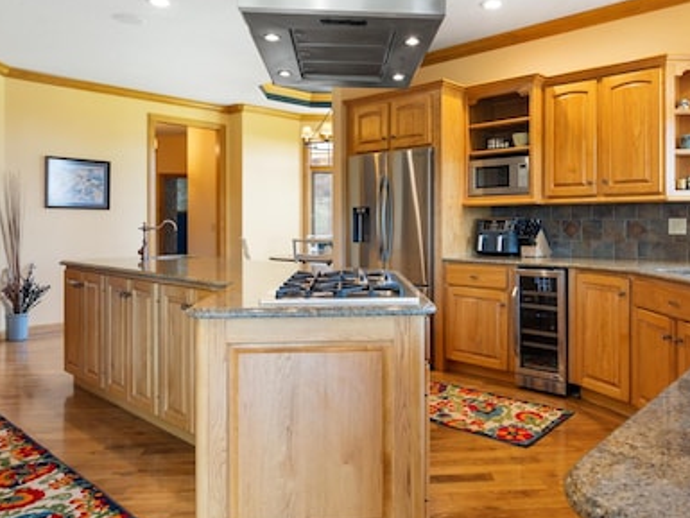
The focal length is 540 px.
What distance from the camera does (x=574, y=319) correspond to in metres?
3.27

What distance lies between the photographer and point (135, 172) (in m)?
6.33

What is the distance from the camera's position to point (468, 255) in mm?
4163

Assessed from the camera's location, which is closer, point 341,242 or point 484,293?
point 484,293

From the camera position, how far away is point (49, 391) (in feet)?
12.7

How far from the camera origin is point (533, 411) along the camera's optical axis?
10.3 ft

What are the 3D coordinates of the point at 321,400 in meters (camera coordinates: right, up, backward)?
(-0.07, -0.45, -1.78)

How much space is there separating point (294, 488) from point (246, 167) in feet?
18.0

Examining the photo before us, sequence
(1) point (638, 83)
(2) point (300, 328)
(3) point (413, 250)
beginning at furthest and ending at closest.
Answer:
(3) point (413, 250) → (1) point (638, 83) → (2) point (300, 328)

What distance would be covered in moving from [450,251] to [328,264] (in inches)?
72.0

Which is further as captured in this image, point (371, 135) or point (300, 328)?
point (371, 135)

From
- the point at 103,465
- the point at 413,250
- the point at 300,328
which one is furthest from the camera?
the point at 413,250

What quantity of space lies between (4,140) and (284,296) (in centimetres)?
489

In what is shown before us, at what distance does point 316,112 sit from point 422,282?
4.04 m

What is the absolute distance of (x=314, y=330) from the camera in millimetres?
1763

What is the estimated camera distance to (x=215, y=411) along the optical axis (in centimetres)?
177

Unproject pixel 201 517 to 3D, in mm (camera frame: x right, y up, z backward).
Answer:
(-439, -804, -1788)

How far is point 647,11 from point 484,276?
211 cm

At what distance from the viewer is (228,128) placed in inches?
274

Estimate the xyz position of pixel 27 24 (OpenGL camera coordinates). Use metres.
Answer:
(-2.40, 1.80, -4.28)

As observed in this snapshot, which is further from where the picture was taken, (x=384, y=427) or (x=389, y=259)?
(x=389, y=259)

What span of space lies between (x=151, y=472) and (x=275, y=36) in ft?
6.51

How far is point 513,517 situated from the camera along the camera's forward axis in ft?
6.73
